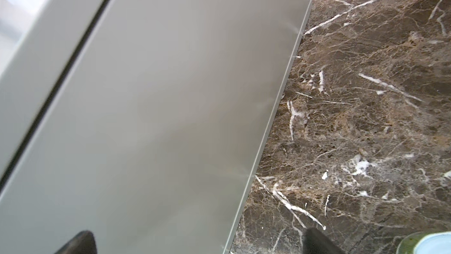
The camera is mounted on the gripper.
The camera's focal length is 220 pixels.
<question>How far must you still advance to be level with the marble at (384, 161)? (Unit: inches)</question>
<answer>6.9 in</answer>
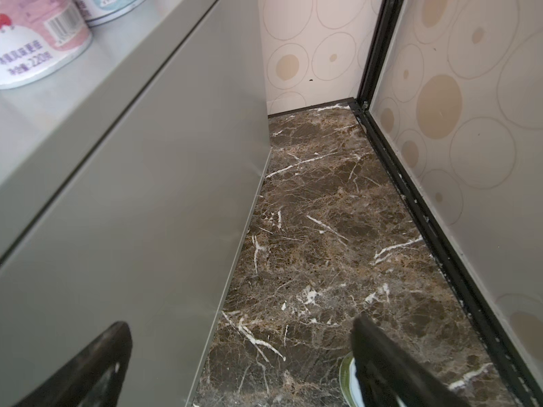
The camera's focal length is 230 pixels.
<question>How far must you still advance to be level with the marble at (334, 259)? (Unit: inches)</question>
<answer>9.8 in</answer>
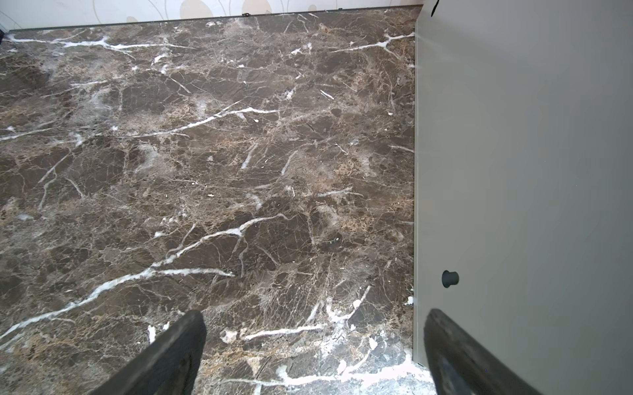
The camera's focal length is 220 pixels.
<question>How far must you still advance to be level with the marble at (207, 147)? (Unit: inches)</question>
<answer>9.4 in</answer>
